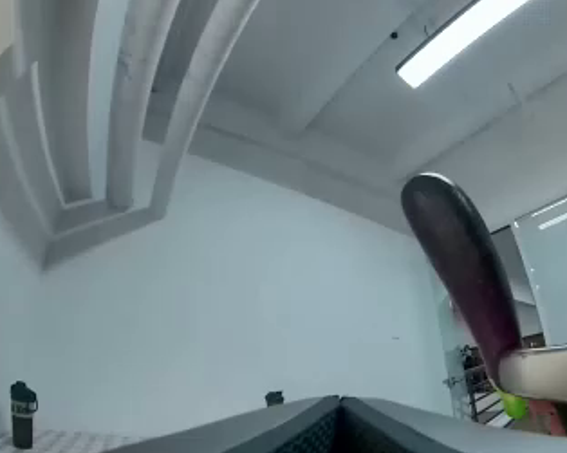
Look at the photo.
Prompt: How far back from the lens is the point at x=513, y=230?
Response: 1.84 metres.

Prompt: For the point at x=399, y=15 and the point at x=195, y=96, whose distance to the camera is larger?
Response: The point at x=399, y=15.

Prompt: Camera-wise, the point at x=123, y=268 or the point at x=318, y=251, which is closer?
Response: The point at x=123, y=268.

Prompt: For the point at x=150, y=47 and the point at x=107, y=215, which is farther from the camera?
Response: The point at x=107, y=215.

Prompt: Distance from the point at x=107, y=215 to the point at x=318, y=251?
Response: 1.29 metres.

